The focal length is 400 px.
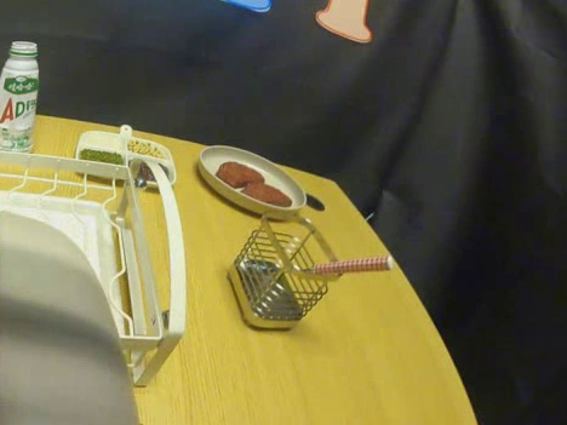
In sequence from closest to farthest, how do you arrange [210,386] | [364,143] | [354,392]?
[210,386]
[354,392]
[364,143]

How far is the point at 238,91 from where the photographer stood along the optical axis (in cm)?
89.5

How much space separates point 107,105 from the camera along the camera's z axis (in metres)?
0.765

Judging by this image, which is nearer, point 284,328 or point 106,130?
point 284,328

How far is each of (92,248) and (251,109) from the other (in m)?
0.666

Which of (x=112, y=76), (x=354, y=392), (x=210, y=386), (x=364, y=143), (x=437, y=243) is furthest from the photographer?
(x=364, y=143)

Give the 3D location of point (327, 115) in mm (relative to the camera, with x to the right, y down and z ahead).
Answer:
(137, -289, 1036)

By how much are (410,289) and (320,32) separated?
691mm

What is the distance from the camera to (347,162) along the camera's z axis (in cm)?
114.2

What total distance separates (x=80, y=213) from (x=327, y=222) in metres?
0.446

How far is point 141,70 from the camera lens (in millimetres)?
762

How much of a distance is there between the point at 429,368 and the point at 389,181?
0.707 meters

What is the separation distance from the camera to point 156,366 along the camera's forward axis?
0.253m

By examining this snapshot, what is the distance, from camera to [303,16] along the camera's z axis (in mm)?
870

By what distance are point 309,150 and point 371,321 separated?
2.135 feet

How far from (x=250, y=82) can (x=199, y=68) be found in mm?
128

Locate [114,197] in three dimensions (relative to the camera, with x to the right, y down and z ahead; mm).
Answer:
(-207, -24, 461)

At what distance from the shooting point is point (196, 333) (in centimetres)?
34.0

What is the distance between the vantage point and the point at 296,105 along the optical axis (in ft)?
3.227

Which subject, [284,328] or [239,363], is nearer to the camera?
[239,363]

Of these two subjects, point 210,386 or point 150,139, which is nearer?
point 210,386

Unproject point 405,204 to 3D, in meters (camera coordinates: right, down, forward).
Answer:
(0.350, -0.039, 1.085)

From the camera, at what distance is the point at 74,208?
40.7 cm
